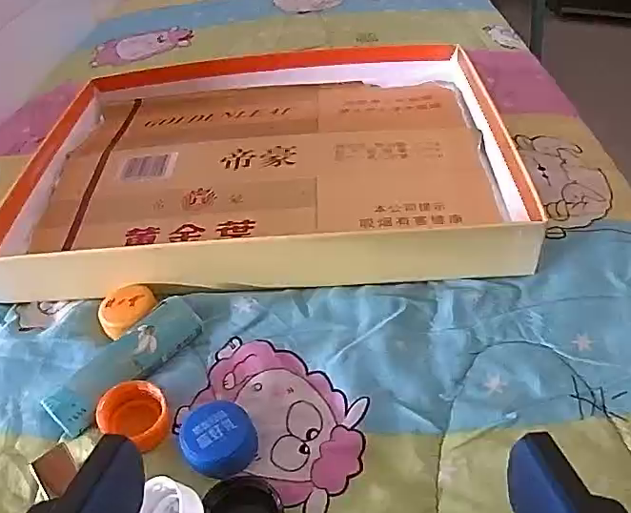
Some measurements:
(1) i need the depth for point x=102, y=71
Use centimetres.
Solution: About 55.0 cm from the camera.
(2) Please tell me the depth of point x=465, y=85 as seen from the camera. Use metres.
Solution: The camera is 0.412 m from point x=465, y=85.
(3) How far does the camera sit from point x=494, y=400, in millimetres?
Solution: Roughly 228 mm.
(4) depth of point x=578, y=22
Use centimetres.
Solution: I'd say 202.7 cm.
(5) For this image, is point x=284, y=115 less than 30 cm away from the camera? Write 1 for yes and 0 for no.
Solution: 0
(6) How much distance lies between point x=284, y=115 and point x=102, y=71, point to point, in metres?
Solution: Around 0.252 m, point to point.
